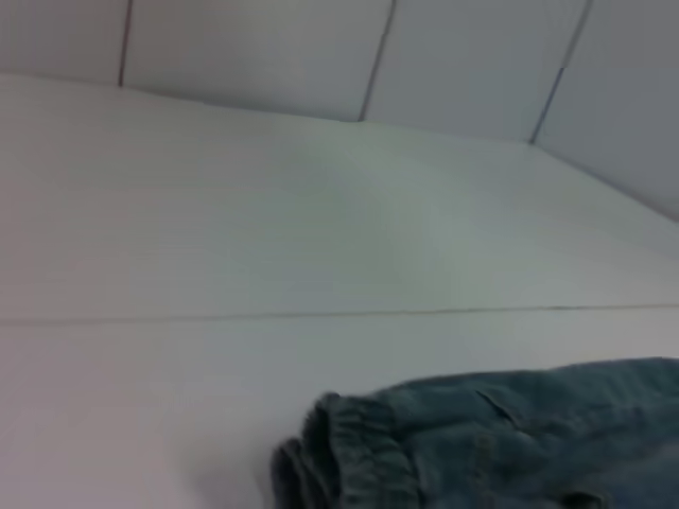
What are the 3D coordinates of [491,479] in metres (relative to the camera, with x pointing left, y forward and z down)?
(-0.087, 0.357, 0.122)

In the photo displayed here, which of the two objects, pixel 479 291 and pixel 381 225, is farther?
pixel 381 225

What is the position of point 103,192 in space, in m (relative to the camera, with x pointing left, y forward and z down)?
(0.207, 0.589, -0.059)

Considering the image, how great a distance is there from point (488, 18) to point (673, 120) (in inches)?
13.32

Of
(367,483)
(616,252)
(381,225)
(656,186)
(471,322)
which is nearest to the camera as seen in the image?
(367,483)

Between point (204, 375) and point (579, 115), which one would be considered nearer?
point (204, 375)

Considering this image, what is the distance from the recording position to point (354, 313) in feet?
1.656

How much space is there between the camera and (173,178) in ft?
2.173

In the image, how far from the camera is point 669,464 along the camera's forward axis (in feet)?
1.379

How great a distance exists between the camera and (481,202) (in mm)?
857

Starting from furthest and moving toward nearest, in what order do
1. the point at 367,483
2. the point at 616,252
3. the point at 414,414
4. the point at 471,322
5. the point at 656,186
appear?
1. the point at 656,186
2. the point at 616,252
3. the point at 471,322
4. the point at 414,414
5. the point at 367,483

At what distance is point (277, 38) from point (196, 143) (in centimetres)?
27.1

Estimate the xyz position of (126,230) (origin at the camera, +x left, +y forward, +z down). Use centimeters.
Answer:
(16.9, 53.3, -2.2)

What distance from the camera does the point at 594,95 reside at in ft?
3.773

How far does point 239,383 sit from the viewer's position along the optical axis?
0.392 m

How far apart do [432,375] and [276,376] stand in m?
0.115

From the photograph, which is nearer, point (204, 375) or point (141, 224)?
point (204, 375)

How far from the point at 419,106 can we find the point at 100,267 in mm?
769

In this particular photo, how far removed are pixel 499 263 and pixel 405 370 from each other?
0.265m

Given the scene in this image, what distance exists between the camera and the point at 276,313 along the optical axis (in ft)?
1.556

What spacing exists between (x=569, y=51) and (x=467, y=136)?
233mm

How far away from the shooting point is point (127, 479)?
0.309 metres

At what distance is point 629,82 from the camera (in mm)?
1098
